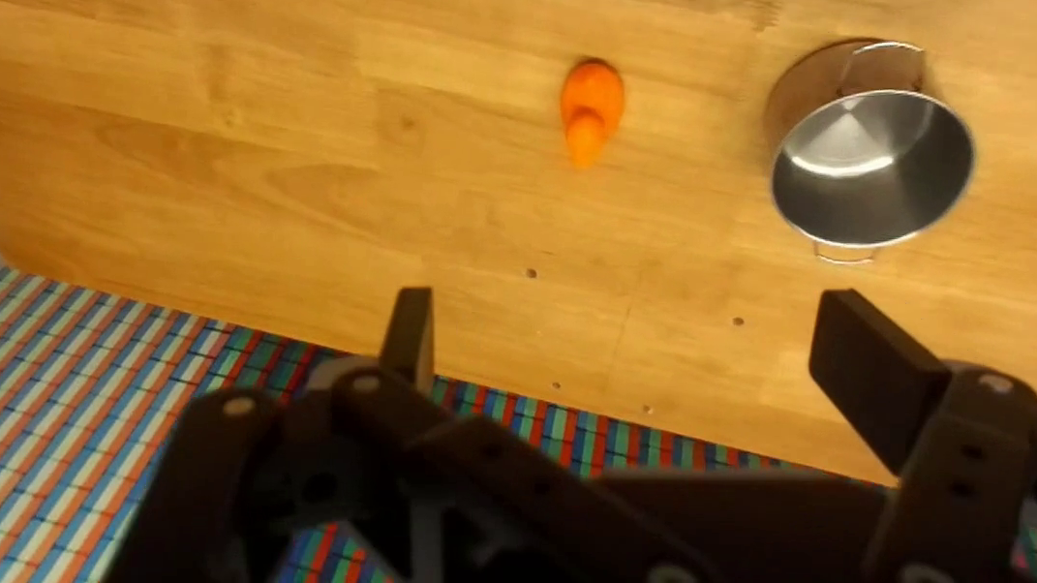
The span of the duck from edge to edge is 38 millimeters.
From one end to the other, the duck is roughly 63 millimeters.
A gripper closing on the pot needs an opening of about 102 millimeters.
